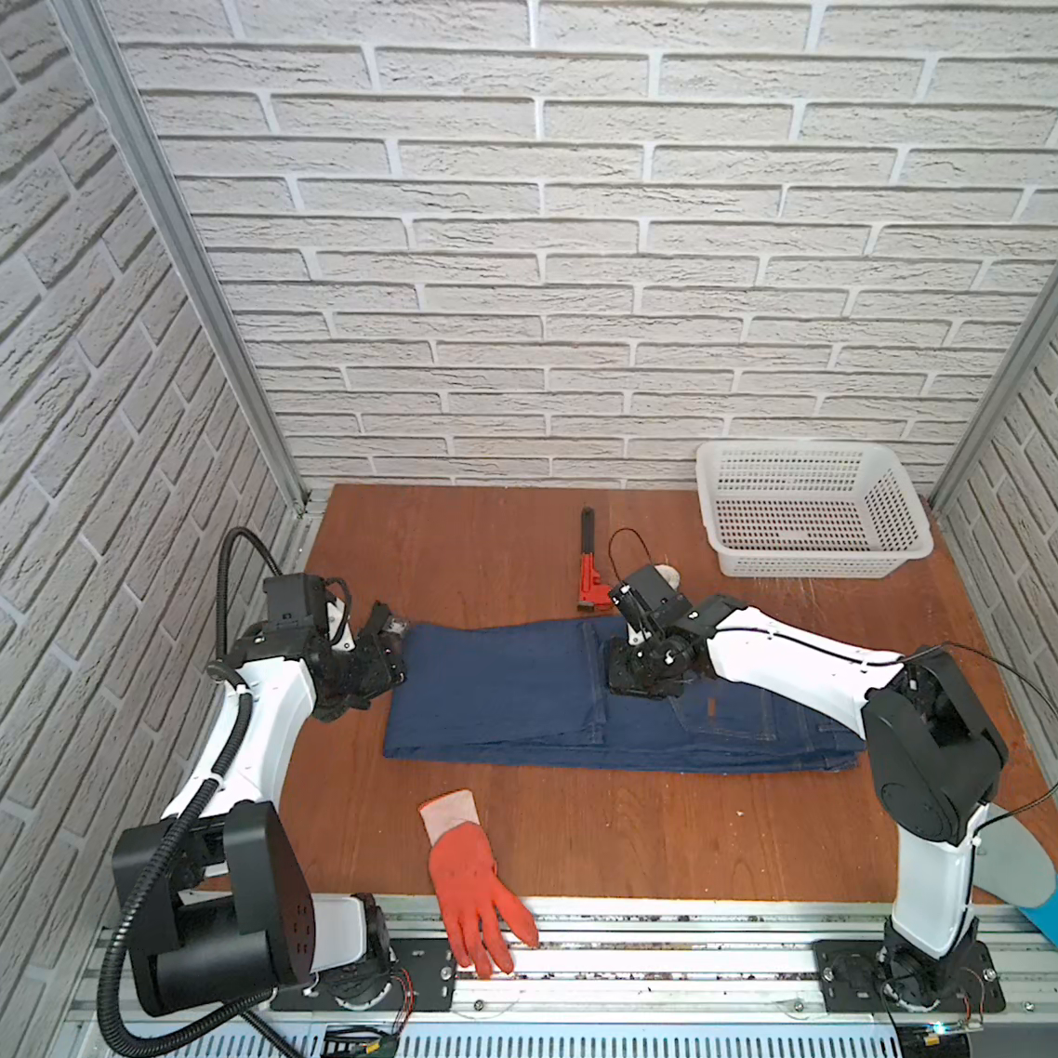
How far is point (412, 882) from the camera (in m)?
0.82
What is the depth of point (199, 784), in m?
0.46
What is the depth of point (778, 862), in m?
0.84
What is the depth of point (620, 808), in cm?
88.3
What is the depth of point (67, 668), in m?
0.71
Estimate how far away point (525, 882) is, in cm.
81.9
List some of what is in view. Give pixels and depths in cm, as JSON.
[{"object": "red work glove", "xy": [478, 908], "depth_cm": 78.3}, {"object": "white plastic perforated basket", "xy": [843, 509], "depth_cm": 124.1}]
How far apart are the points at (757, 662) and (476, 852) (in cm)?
43.9
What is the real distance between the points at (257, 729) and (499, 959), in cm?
42.5
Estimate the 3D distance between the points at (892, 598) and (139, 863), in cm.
105.9
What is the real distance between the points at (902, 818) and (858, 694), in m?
0.11
